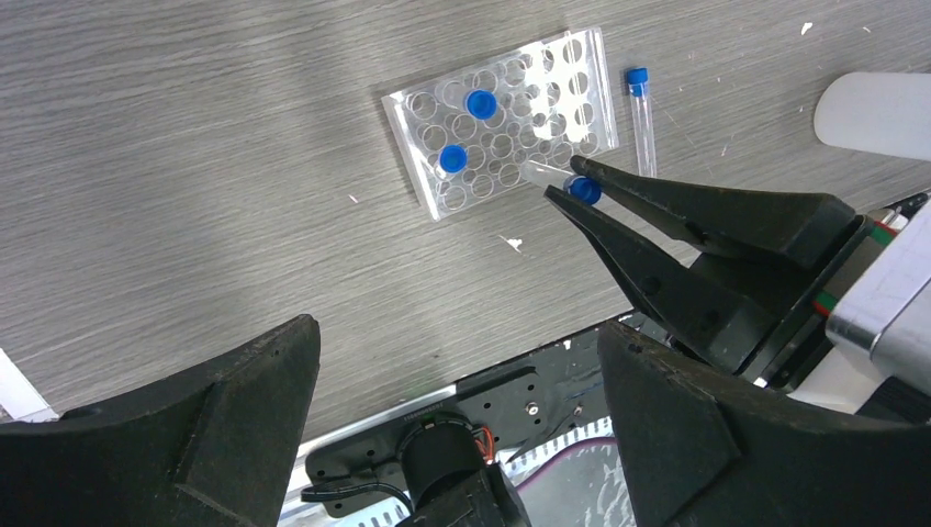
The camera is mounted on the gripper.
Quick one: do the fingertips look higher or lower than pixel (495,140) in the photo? In the photo, the fingertips appear lower than pixel (495,140).
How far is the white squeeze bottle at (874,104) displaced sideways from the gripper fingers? 31.2 cm right to line up with the white squeeze bottle at (874,104).
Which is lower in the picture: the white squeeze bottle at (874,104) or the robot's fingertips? In the picture, the robot's fingertips appear lower than the white squeeze bottle at (874,104).
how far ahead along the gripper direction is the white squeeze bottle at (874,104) 23.9 cm or so.
